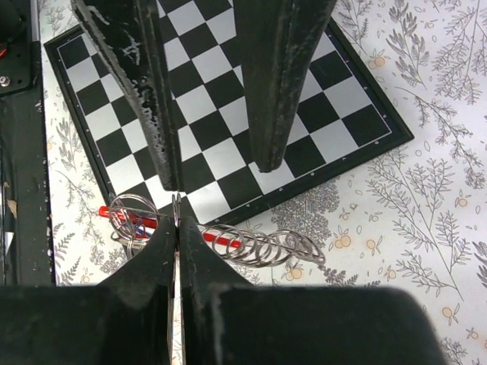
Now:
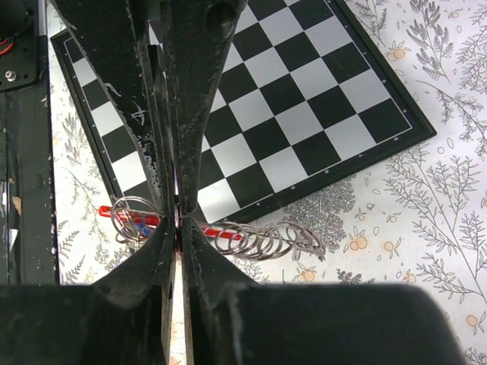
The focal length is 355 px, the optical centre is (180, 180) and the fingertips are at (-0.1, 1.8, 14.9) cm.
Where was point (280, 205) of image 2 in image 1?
[268, 206]
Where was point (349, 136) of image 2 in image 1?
[333, 140]
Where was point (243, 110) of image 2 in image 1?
[232, 116]
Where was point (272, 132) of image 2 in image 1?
[260, 137]
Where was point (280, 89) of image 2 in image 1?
[267, 96]
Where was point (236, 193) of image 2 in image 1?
[227, 195]
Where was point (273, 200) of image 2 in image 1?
[262, 202]
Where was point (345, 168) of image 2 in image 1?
[330, 171]
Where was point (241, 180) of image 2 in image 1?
[232, 182]
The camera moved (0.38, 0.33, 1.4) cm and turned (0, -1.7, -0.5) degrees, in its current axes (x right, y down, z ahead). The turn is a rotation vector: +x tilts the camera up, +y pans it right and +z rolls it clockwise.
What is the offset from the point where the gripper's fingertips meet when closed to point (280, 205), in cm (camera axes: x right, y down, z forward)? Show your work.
In image 1: (268, 206)
Lens distortion: small
With the camera's turn undone = (268, 206) rotated by (0, 1.7, 0.5) degrees = (279, 207)
Parallax in y = 207 − 205 = 2 px, too small to triangulate
Depth by eye ≈ 34.7 cm
Right of the camera = (x − centre x) × depth / focal length = (280 − 180) × 34.7 / 355 = 9.8 cm
Down from the camera = (y − centre y) × depth / focal length = (205 − 180) × 34.7 / 355 = 2.4 cm
Offset = (right, down, depth) − fingertips = (9.8, 2.4, 34.7) − (-0.1, 1.8, 14.9) = (9.9, 0.6, 19.8) cm
Would the fingertips close on that exact spot? no
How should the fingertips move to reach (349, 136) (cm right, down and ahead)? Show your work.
In image 1: (333, 140)
Lens distortion: small
With the camera's turn undone = (333, 140) rotated by (0, 1.7, 0.5) degrees = (346, 141)
Parallax in y = 141 − 136 = 5 px, too small to triangulate
Depth by eye ≈ 34.5 cm
Right of the camera ≈ 16.6 cm
Down from the camera ≈ -4.4 cm
Offset = (right, down, depth) − fingertips = (16.6, -4.4, 34.5) − (-0.1, 1.8, 14.9) = (16.7, -6.2, 19.6) cm
Would the fingertips close on that exact spot? no
